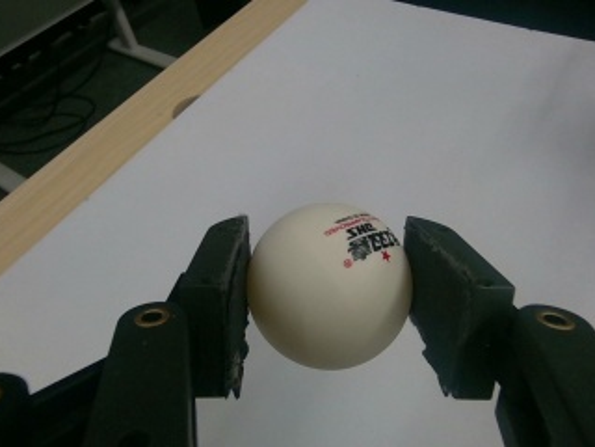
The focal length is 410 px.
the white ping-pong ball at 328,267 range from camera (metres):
0.073
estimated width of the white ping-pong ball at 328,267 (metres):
0.033
